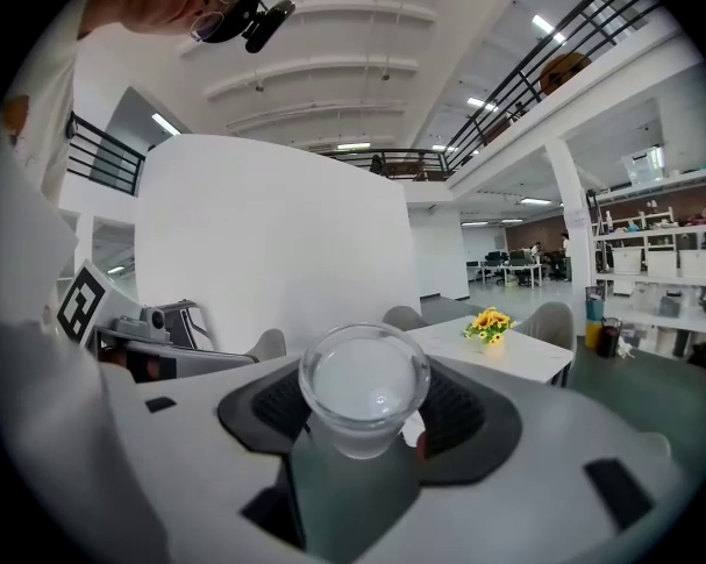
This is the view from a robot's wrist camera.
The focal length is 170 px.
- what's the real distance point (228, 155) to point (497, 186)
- 185.2 in.
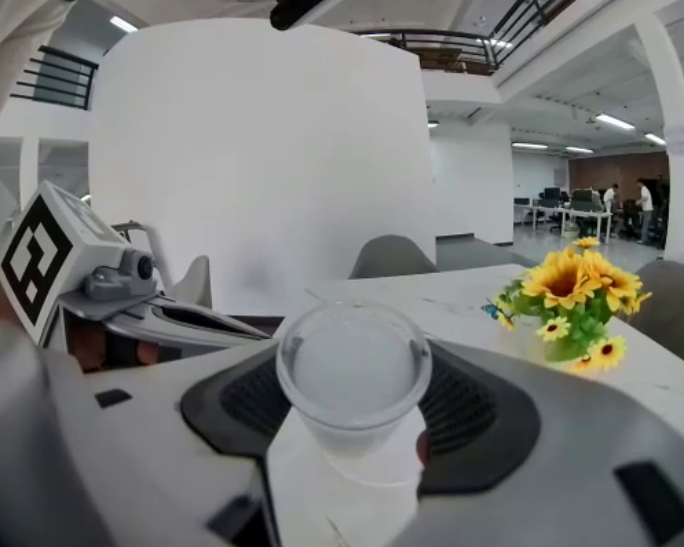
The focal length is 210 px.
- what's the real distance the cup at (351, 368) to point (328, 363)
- 0.4 in.
